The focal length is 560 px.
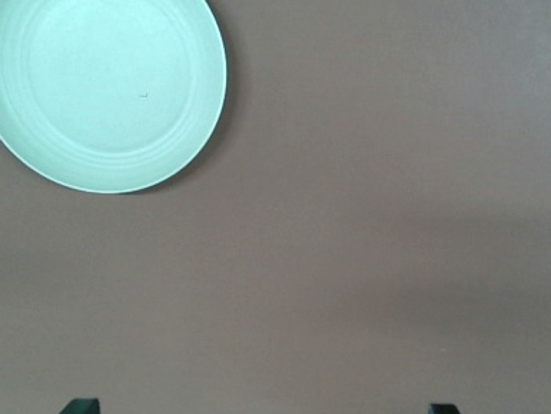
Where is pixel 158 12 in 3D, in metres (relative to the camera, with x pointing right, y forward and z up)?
(-0.107, 0.512, 0.178)

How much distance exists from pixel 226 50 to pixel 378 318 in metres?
0.314

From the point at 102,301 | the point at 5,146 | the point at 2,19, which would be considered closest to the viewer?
the point at 2,19

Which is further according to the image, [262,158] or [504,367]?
[504,367]

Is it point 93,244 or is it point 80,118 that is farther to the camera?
point 93,244

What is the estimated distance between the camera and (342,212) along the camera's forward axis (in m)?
0.559

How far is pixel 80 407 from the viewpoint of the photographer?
0.143 m

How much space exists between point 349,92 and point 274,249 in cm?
17.5

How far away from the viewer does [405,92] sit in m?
0.532

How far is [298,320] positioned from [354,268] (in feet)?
0.266

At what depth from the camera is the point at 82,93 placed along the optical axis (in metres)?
0.530

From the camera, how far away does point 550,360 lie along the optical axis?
59.5 cm

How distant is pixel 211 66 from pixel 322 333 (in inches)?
11.62

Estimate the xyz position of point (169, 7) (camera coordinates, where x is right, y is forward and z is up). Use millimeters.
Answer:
(-96, 509, 181)

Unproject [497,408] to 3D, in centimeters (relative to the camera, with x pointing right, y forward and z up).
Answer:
(25.1, 60.9, -22.9)

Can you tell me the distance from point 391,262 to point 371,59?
20.6 cm

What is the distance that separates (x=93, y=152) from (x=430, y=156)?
0.328m

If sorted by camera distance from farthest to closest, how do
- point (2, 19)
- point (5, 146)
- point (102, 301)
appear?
1. point (102, 301)
2. point (5, 146)
3. point (2, 19)

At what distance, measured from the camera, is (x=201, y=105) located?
0.523 m

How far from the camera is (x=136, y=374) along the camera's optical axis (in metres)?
0.602

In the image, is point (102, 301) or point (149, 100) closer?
point (149, 100)

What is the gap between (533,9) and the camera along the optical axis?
0.513 m

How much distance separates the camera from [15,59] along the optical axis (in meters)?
0.518
